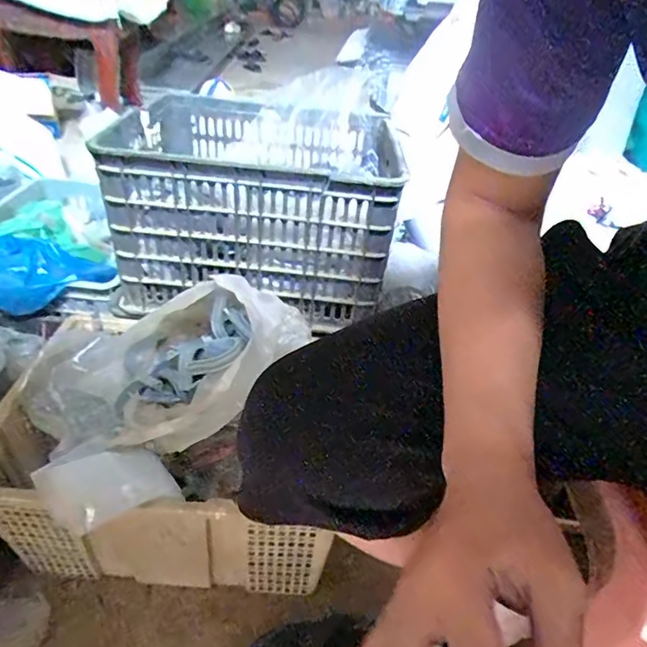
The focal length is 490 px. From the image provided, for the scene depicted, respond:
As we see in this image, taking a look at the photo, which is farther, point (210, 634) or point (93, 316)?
point (93, 316)

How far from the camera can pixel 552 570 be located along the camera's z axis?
0.22 m

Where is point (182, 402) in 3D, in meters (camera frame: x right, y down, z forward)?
(-0.194, 0.108, 0.666)

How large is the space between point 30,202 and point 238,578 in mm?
898

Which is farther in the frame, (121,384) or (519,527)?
(121,384)

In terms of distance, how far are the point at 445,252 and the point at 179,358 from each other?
0.44m

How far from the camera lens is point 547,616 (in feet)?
0.68

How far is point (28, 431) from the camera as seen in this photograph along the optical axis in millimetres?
686

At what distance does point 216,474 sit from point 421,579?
1.661ft

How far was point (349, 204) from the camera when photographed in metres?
0.69

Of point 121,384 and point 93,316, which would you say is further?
point 93,316

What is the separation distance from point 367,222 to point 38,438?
1.844 ft

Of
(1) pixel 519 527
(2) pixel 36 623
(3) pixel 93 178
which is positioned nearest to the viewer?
(1) pixel 519 527

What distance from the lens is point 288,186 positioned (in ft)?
2.22

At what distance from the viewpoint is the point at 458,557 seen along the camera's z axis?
22.8 cm

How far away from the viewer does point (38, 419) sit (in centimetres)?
68.2

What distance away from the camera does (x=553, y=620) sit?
0.20 meters

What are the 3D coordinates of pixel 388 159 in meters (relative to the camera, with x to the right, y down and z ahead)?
(0.129, -0.326, 0.967)

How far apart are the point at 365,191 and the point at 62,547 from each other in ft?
2.11

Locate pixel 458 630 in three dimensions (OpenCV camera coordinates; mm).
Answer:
(56, 128, 203)

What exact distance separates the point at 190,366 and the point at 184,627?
1.218 feet

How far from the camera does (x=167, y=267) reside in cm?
76.8

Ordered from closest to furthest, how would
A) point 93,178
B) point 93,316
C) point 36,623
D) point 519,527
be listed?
point 519,527 → point 36,623 → point 93,316 → point 93,178
